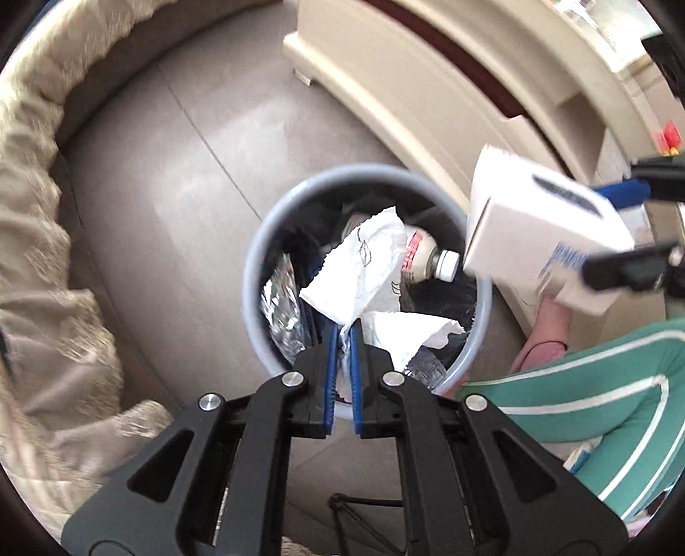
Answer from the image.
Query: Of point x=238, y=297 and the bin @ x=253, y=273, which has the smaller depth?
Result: The bin @ x=253, y=273, I think.
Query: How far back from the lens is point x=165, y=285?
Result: Estimated at 417 mm.
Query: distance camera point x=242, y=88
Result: It's about 482 mm away.
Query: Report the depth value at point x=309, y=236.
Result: Looks like 287 mm.
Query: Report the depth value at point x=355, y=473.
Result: It's 430 mm away.
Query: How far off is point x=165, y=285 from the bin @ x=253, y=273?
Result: It's about 335 mm.
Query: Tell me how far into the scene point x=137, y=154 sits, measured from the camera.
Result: Looks like 428 mm.
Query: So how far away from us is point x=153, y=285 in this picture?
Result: Depth: 412 mm.
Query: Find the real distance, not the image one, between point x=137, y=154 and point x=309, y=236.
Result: ~514 mm
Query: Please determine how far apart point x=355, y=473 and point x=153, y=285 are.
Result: Just about 558 mm.
